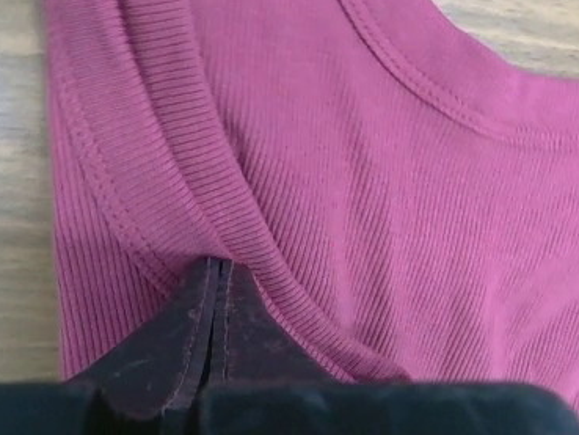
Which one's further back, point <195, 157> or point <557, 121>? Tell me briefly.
Point <557, 121> sits farther back.

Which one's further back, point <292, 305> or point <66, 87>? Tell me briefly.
Point <292, 305> sits farther back.

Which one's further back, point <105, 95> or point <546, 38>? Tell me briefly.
Point <546, 38> sits farther back.

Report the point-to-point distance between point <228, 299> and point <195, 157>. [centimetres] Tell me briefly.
Around 4.1 cm, point to point.

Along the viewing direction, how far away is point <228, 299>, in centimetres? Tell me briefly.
Point <228, 299> sits about 11.2 cm away.

